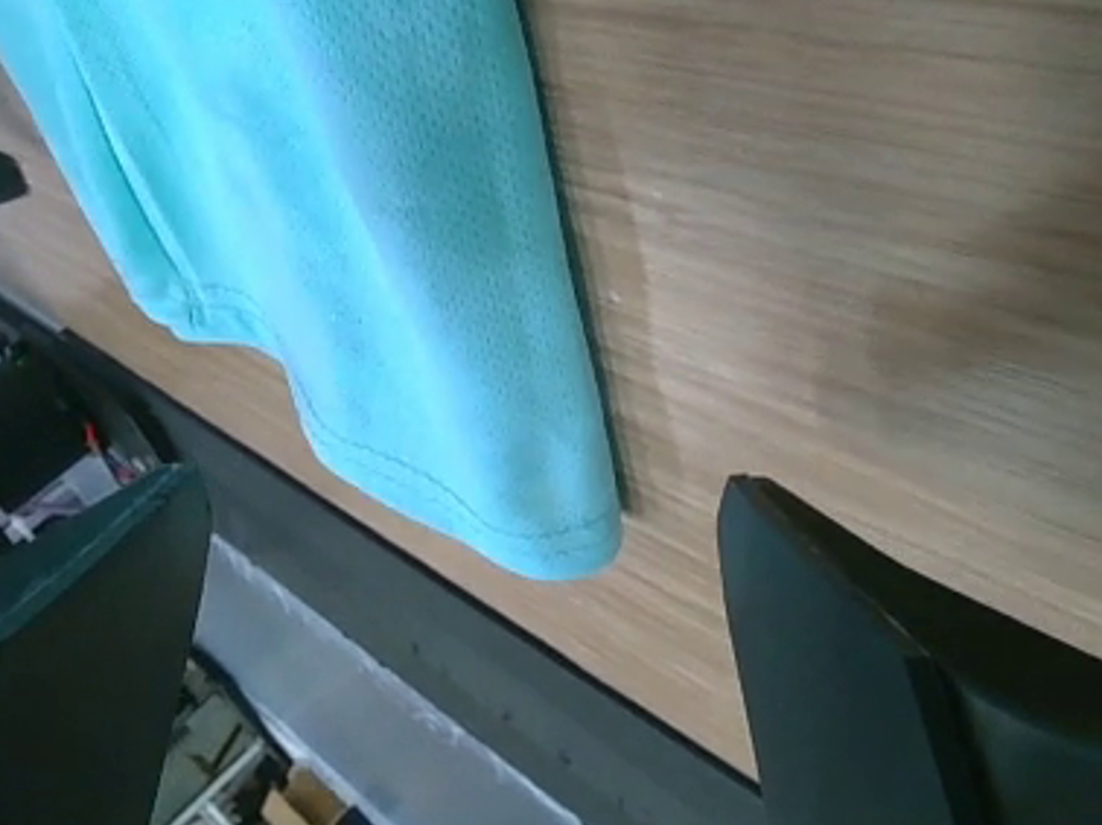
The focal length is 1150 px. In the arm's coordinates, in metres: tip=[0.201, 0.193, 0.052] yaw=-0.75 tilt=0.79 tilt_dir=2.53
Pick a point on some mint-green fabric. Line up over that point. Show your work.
Mint-green fabric: pixel (237, 144)
Spot straight below the gripper: (671, 296)
Error right in the image ≈ -0.079 m
Error up in the image ≈ -0.012 m (measured parallel to the ground, though from here the point appears above the landing spot)
Image right, in the arm's axes = (cos(yaw), sin(yaw)) = (cos(-0.75), sin(-0.75)) = (0.732, -0.682)
Image up, in the arm's axes = (-sin(yaw), cos(yaw)) = (0.682, 0.732)
Move = error right × image right + error up × image up = -0.079 × (0.732, -0.682) + (-0.012) × (0.682, 0.732) = (-0.066, 0.045) m
Goal = tip + move = (0.201, 0.193) + (-0.066, 0.045) = (0.135, 0.238) m
Length of the move = √((-0.066)² + 0.045²) = 0.080 m
Lined up to begin with (within 0.02 m)? 0.080 ≥ 0.02, so no
